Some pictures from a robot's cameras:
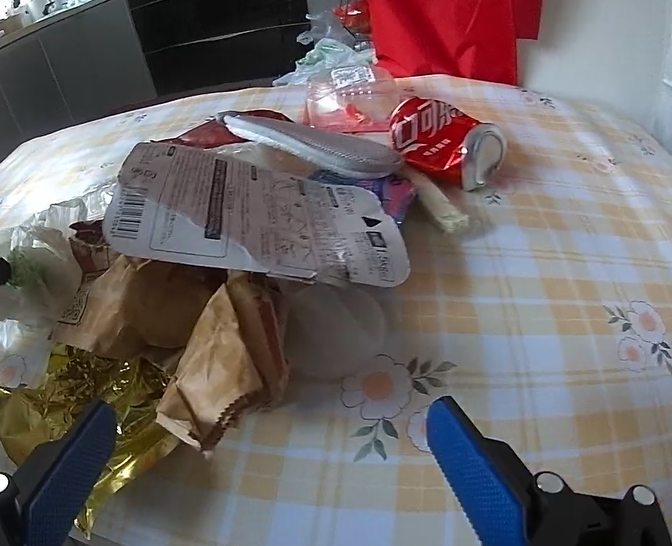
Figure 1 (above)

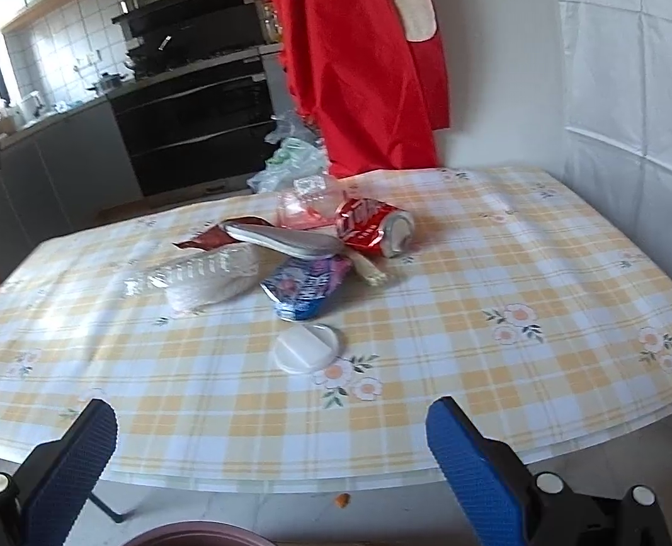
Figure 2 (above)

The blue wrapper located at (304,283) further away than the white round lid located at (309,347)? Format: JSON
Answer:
{"answer": true}
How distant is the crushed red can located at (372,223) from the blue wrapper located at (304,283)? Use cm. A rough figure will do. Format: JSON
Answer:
{"answer_cm": 14}
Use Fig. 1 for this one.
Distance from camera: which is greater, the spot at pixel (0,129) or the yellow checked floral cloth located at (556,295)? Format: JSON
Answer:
{"answer": "spot at pixel (0,129)"}
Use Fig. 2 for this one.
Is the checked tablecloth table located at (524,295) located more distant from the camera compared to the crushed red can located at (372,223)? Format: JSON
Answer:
{"answer": false}
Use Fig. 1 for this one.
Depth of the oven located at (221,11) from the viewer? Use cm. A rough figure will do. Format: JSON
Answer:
{"answer_cm": 155}
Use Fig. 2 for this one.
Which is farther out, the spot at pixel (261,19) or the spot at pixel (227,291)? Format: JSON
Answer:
{"answer": "spot at pixel (261,19)"}
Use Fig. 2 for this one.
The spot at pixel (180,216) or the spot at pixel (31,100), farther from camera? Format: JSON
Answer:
{"answer": "spot at pixel (31,100)"}
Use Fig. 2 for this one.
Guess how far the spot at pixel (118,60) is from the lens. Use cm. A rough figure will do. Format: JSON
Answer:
{"answer_cm": 211}
